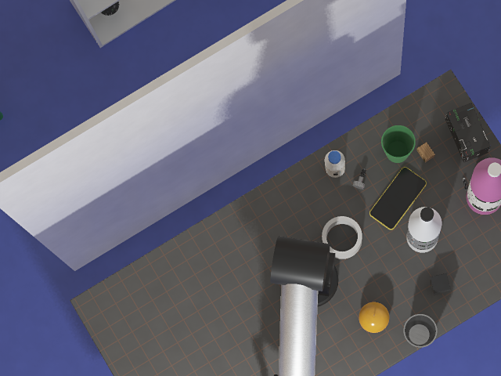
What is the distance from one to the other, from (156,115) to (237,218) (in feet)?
1.158

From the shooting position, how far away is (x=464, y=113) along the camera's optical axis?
12.320ft

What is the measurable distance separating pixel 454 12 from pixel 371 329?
130.8 centimetres

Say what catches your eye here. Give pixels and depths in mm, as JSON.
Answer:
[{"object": "block", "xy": [425, 152], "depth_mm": 3789}]

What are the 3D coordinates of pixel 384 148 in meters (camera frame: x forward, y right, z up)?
(3.759, 0.323, 0.095)

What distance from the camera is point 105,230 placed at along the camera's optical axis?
4323 mm

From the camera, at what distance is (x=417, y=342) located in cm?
371.6

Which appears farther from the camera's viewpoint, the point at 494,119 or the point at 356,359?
the point at 494,119

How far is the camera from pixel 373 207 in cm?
378.6

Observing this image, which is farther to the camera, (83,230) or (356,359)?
(83,230)

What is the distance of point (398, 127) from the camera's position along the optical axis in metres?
3.730

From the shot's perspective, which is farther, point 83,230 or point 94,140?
point 83,230

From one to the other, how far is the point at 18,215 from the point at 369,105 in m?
1.276

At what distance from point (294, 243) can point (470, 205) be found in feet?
2.147

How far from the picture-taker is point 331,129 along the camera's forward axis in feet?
15.011

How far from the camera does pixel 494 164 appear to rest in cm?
347.9

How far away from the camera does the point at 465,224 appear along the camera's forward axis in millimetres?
3770

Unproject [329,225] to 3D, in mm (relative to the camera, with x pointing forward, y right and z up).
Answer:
(3746, 191, -91)
